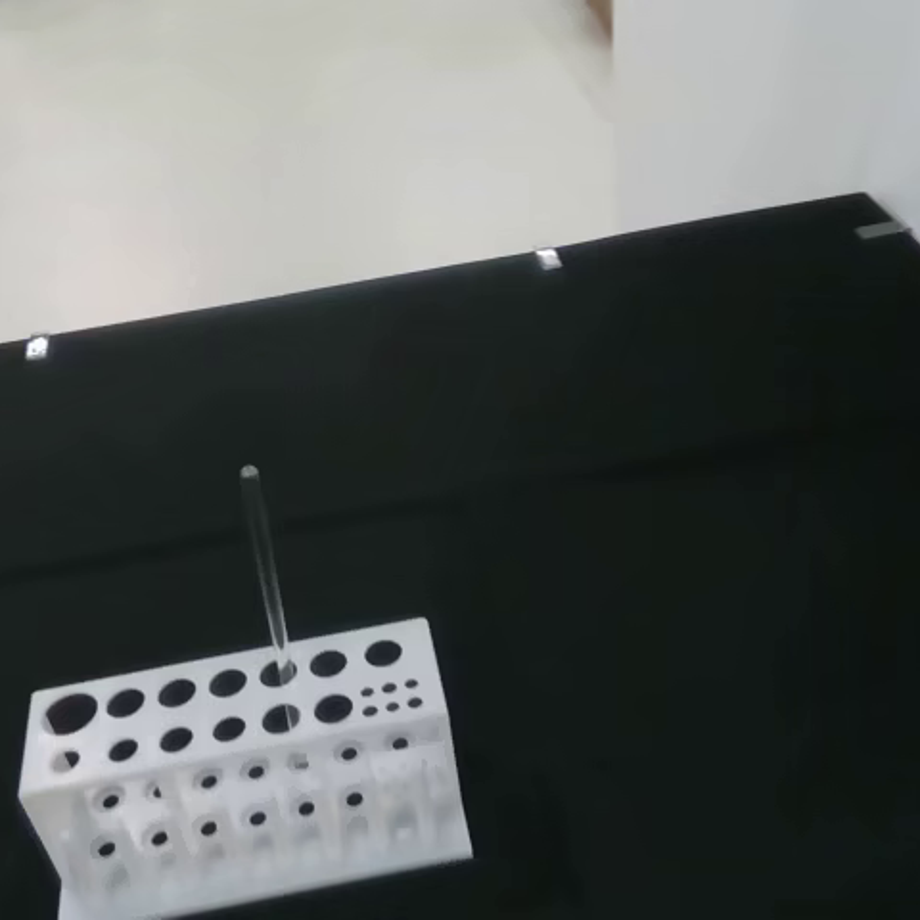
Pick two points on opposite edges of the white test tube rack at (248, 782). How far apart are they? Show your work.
Physical size ≈ 22.8 cm
Edge pixels: (28, 819), (452, 737)
Size in pixels = √((452 - 28)² + (819 - 737)²) = 432 px
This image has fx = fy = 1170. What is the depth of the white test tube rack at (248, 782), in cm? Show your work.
Distance from the camera = focal length · physical size / size in pixels = 1170 · 22.8 / 432 = 61.8 cm
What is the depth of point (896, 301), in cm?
102.9
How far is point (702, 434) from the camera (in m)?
0.92
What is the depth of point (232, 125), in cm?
317.3
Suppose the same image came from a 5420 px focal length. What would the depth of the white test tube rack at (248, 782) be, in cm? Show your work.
Distance from the camera = focal length · physical size / size in pixels = 5420 · 22.8 / 432 = 286.1 cm
